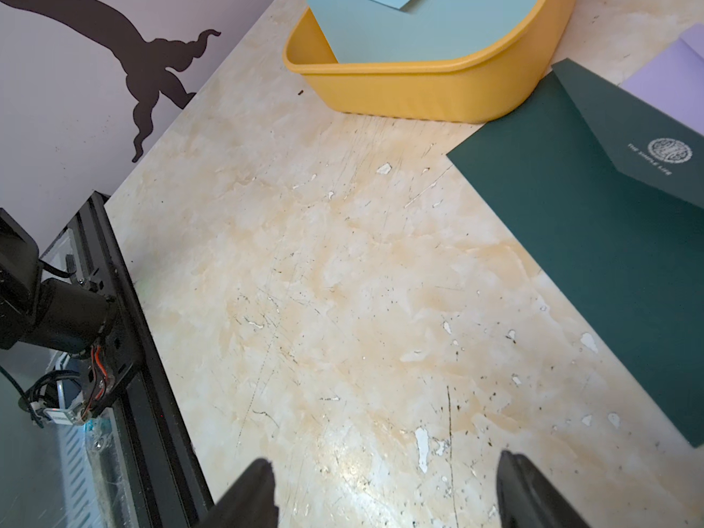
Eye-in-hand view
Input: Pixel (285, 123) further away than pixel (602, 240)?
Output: yes
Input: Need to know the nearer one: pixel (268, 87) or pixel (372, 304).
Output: pixel (372, 304)
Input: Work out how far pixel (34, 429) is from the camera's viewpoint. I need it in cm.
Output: 42.8 cm
